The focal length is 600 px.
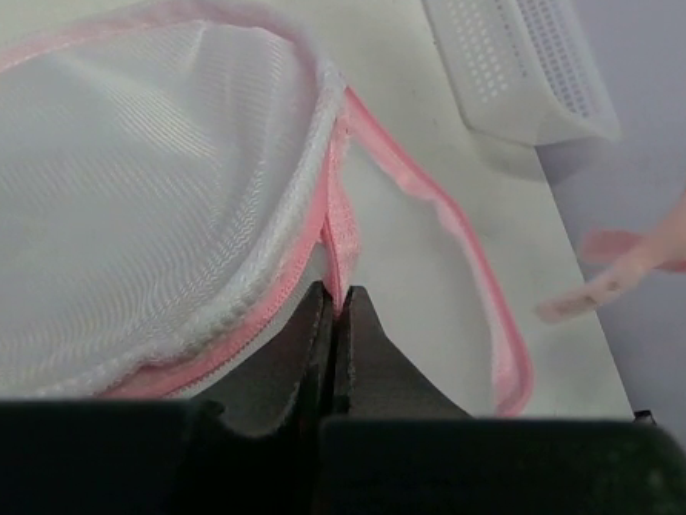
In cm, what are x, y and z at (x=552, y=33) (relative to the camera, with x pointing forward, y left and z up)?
(77.0, -27.8, 29.7)

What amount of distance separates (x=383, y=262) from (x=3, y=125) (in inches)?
10.38

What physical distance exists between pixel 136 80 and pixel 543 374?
1.547ft

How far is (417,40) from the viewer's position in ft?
2.021

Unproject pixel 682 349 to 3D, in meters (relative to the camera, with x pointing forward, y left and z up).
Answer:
(0.751, -0.431, -0.117)

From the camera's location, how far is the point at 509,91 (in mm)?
578

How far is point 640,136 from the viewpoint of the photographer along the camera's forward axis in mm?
751

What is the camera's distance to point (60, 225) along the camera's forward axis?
235 millimetres

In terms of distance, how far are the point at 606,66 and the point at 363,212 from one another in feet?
1.683

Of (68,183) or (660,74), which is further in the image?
(660,74)

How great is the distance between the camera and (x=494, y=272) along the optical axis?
1.885 ft

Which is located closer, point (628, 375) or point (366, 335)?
point (366, 335)

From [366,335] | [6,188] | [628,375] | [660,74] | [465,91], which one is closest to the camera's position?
[366,335]

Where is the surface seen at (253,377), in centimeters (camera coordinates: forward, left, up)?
(8.9, 1.3, -1.7)

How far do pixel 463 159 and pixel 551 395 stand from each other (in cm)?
24.9

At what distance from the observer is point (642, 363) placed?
30.79 inches

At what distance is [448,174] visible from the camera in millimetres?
568

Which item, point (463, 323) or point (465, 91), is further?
point (465, 91)

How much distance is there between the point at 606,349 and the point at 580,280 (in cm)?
9.1

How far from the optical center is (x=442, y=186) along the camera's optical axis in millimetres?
546

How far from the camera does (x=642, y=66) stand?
739 mm

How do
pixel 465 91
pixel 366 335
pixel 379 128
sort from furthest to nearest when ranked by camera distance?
1. pixel 465 91
2. pixel 379 128
3. pixel 366 335

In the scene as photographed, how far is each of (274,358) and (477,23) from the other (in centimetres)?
58.2
